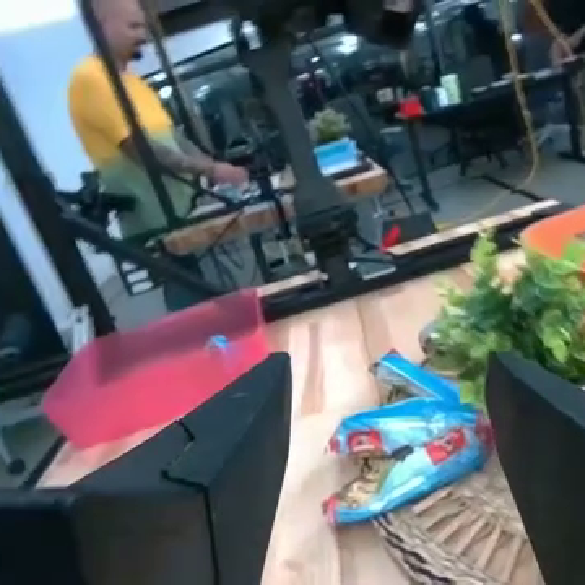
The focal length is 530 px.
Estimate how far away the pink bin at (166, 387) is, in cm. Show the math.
True size ≈ 24.7 cm
Opposite edges: (45, 411), (265, 335)
Size in the image = √((265 - 45)² + (411 - 335)²) = 233 px
Depth = focal length · true size / size in the image = 530 · 24.7 / 233 = 56.2 cm
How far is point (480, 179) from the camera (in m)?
4.909
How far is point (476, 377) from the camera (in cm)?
32.6
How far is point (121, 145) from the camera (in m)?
1.914
